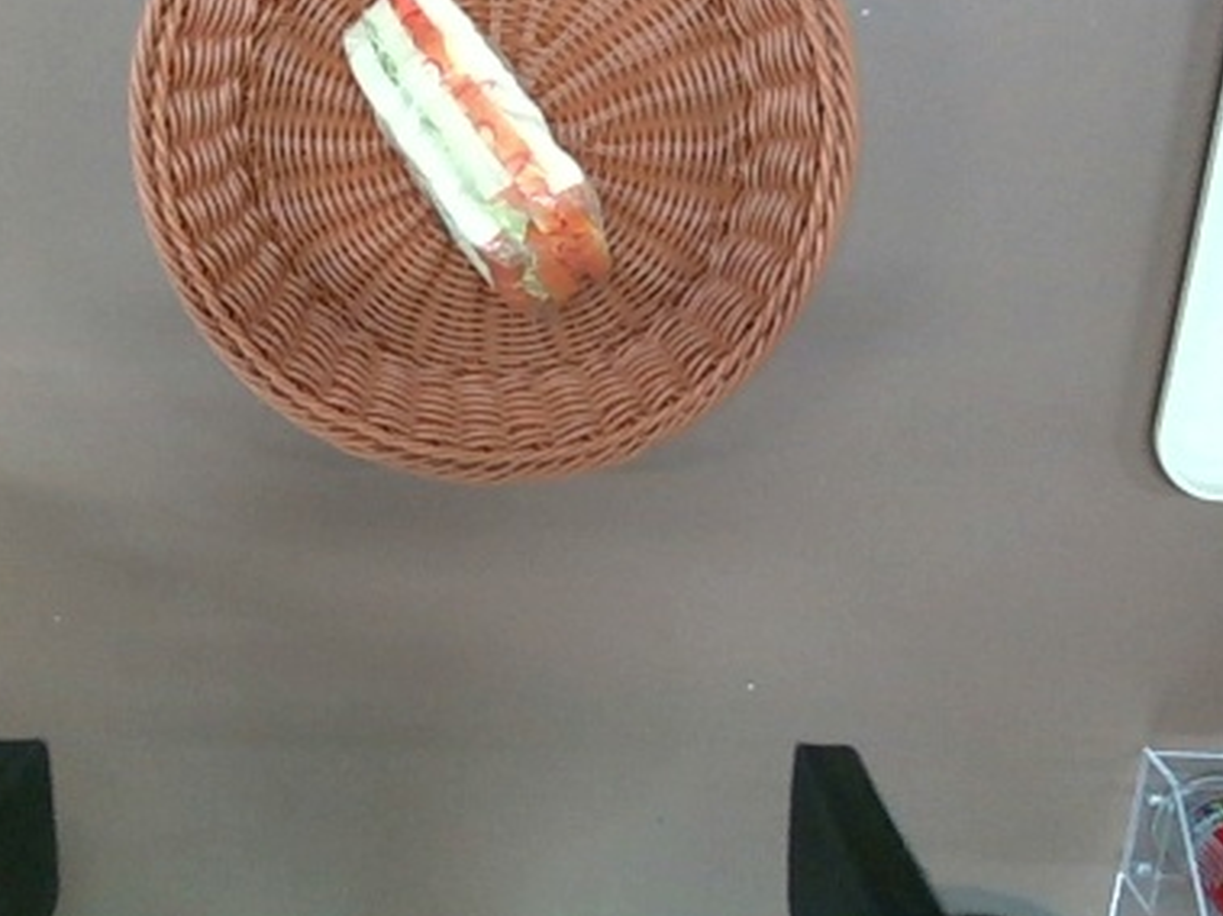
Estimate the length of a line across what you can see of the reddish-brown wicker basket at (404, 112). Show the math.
Physical span ≈ 29.1 cm
Opposite edges: (133, 112), (853, 112)
Span in the image = 853 - 133 = 720 px
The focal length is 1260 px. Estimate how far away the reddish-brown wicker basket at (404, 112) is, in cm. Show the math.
Distance from the camera = focal length * physical span / span in the image = 1260 * 29.1 / 720 = 50.9 cm
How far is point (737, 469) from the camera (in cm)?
60.2
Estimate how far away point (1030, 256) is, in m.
0.571
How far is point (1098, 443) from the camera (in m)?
0.595
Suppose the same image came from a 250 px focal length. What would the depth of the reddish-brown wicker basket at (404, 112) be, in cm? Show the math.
Distance from the camera = focal length * physical span / span in the image = 250 * 29.1 / 720 = 10.1 cm
